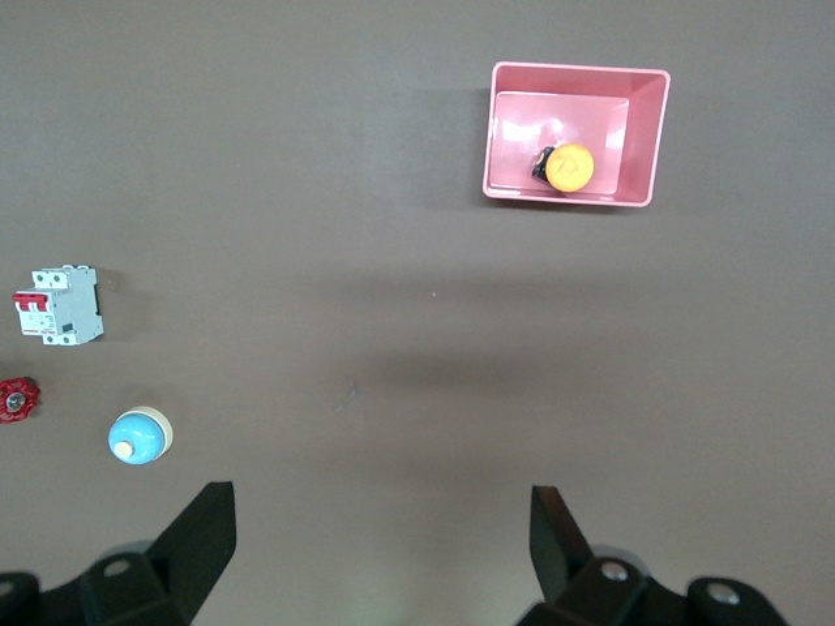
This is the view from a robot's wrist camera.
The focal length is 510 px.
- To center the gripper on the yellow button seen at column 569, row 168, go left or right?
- Right, that's it.
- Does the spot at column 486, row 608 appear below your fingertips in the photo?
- Yes.
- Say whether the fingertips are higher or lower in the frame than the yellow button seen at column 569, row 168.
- The fingertips are lower in the frame.
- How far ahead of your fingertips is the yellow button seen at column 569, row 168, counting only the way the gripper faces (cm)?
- 27.1 centimetres or so.
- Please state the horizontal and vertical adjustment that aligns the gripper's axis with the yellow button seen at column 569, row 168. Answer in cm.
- The gripper should go 13.6 centimetres to the right and 15.0 centimetres up.
